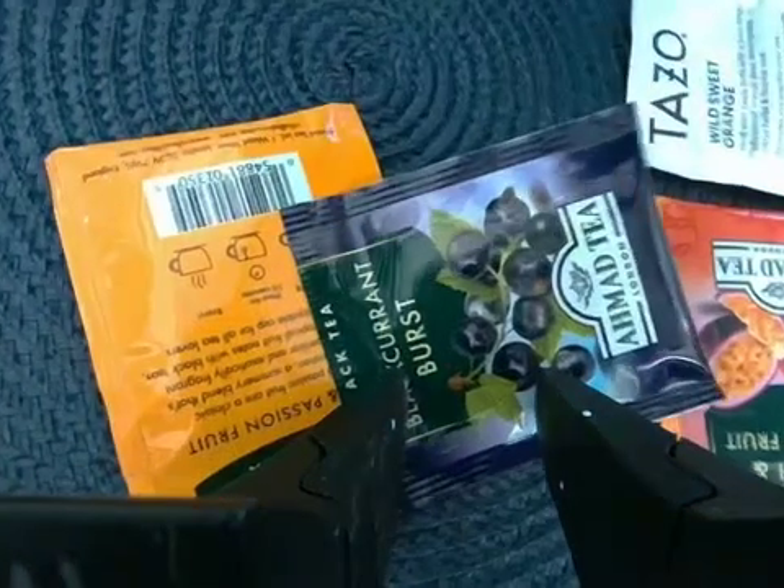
<question>In a horizontally flipped copy of this photo, which side of the white-and-orange sachet near (x=753, y=98) would the dark blackcurrant sachet near (x=492, y=311) be on: left or right?</question>
<answer>right</answer>
<question>To stack the white-and-orange sachet near (x=753, y=98) on top of the dark blackcurrant sachet near (x=492, y=311), which way across the picture must the white-and-orange sachet near (x=753, y=98) be moved, left or right?</question>
<answer>left</answer>
<question>To come at the orange passion fruit sachet near (x=214, y=278) from its side facing the gripper, should you approach it from its left or right, in the camera's view?</question>
<answer>right</answer>
<question>To get the orange passion fruit sachet near (x=214, y=278) farther from the gripper, should someone slide it right or left in the camera image?</question>
<answer>left</answer>
